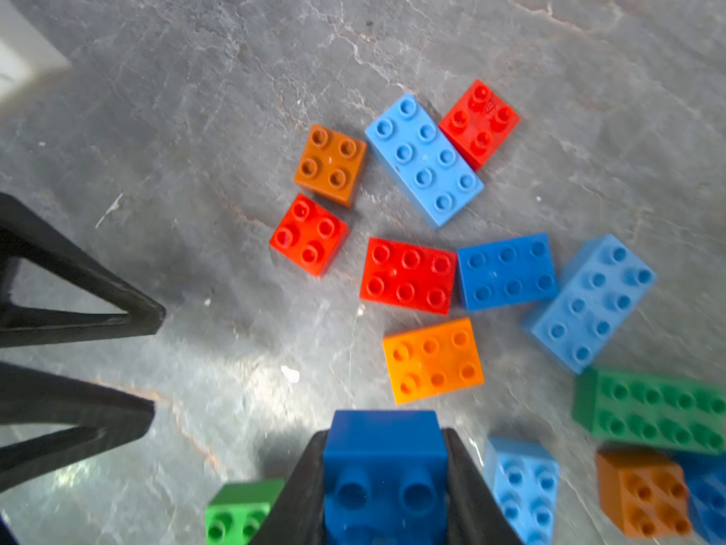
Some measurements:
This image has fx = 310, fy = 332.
The camera is separated from pixel (685, 367) by 0.163 meters.
The camera is separated from the dark blue brick near (382, 477) by 0.077 meters.
The camera is separated from pixel (637, 99) by 0.169 meters.
The camera is separated from pixel (484, 340) by 0.175 meters.
The camera is separated from pixel (43, 354) by 0.200 meters.
The camera is separated from pixel (71, 503) by 0.195 meters.
